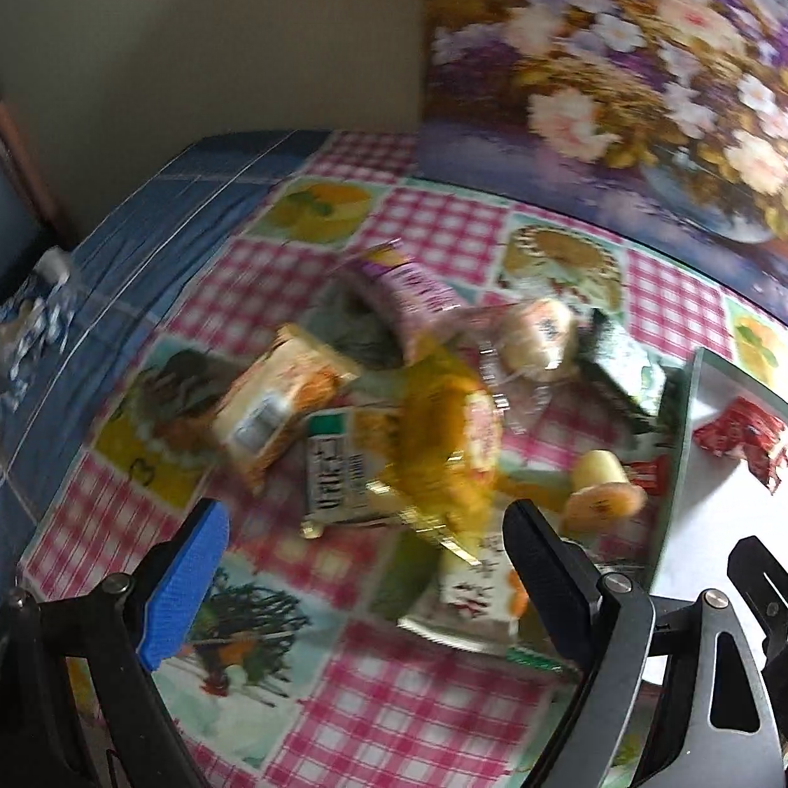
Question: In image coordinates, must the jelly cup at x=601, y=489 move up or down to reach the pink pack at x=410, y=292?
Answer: up

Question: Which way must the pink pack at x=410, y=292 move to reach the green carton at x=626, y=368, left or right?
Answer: right

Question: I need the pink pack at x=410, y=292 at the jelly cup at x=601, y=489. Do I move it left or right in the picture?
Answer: right

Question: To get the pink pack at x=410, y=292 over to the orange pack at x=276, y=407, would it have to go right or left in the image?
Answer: left

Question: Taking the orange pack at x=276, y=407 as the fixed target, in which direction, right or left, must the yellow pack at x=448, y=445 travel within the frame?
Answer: left

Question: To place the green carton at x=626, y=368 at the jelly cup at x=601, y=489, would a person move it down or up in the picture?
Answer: down

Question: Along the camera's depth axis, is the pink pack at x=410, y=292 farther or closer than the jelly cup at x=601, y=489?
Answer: farther

